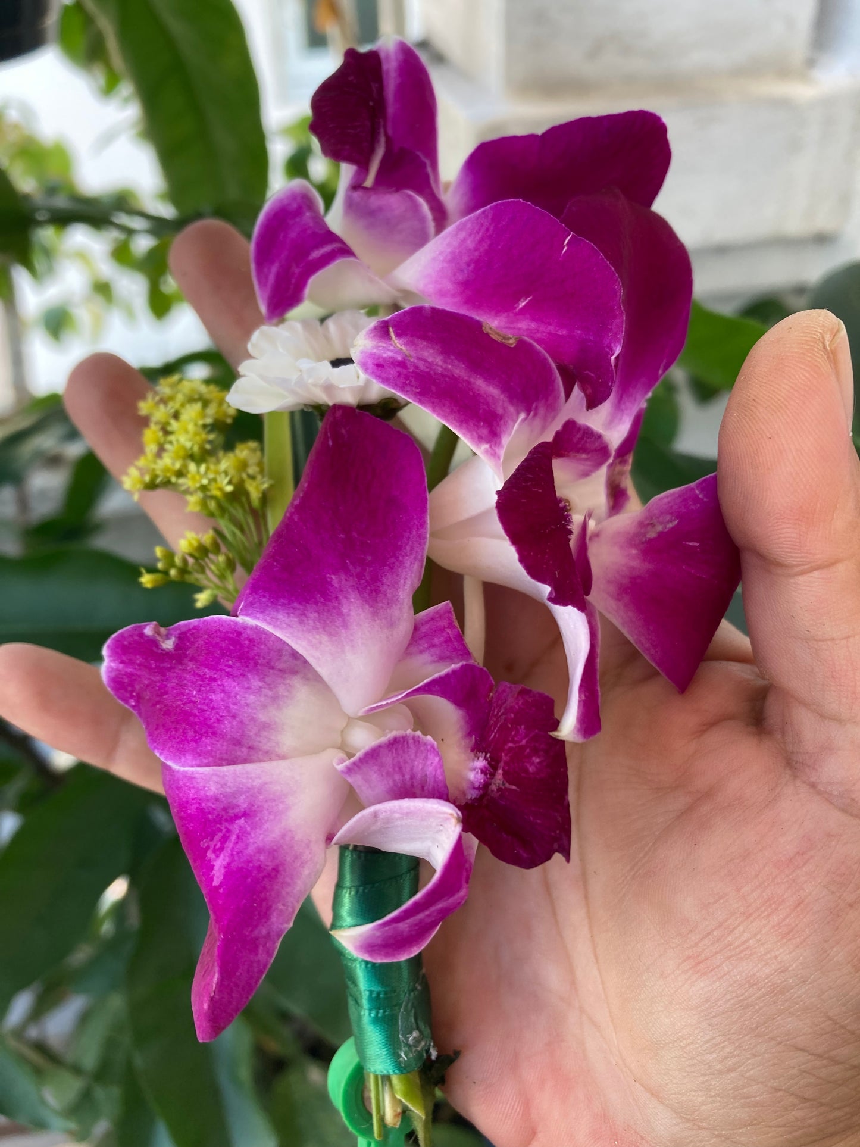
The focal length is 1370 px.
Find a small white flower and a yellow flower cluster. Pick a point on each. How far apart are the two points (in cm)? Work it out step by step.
Small white flower: pixel (305, 366), depth ≈ 18.0 cm
Yellow flower cluster: pixel (201, 487), depth ≈ 20.8 cm
Offset in the image plane ≈ 2.3 cm
Depth offset = 20.8 − 18.0 = 2.8 cm
Straight-line distance = √(offset in the image plane² + depth offset²) = √(2.3² + 2.8²) = 3.6 cm
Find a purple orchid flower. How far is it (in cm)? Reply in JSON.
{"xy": [337, 722], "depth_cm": 18.3}
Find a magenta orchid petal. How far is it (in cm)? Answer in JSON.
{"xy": [346, 555], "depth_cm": 17.6}
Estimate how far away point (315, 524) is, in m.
0.176
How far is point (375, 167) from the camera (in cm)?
20.2
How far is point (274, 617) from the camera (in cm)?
17.5
